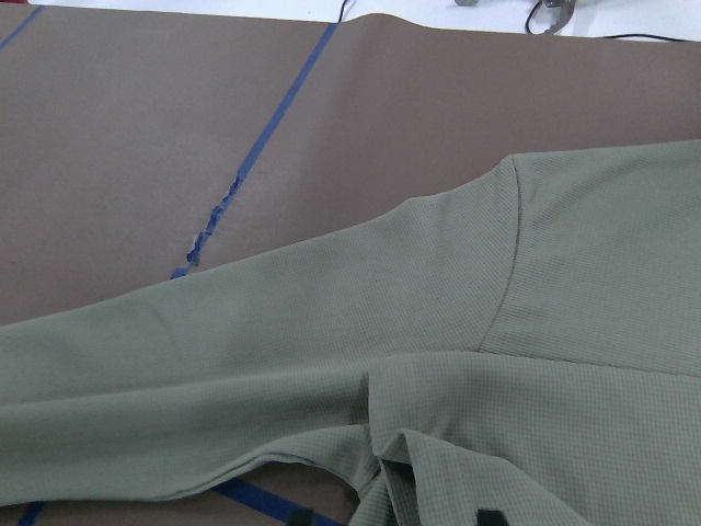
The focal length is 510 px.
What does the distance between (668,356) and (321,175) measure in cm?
24.9

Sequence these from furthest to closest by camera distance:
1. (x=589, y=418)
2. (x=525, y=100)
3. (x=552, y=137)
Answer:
1. (x=525, y=100)
2. (x=552, y=137)
3. (x=589, y=418)

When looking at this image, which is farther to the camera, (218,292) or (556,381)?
(218,292)

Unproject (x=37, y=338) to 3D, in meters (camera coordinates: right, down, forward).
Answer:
(-0.213, 0.052, 0.342)

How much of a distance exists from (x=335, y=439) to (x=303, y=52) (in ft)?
1.166

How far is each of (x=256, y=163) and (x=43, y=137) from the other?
22.7 centimetres

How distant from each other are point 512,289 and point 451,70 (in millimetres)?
211

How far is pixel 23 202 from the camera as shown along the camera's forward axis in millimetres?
425

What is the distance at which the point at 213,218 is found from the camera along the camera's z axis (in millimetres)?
376

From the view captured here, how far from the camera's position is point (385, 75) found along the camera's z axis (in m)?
0.431

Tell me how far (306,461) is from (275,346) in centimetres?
7.2

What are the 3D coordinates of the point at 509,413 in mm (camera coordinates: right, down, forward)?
(82, 79, 263)

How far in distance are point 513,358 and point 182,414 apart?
191 millimetres

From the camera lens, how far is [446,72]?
41.9 cm

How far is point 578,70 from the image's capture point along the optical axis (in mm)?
392

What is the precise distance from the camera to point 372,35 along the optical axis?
0.465 m

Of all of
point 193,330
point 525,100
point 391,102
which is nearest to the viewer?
point 193,330

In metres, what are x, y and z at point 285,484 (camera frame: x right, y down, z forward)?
(-0.035, 0.117, 0.265)

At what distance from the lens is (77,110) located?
0.485 m

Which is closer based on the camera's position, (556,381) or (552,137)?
(556,381)

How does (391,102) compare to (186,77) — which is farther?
(186,77)

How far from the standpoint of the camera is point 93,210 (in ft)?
1.326

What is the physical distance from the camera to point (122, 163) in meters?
0.429
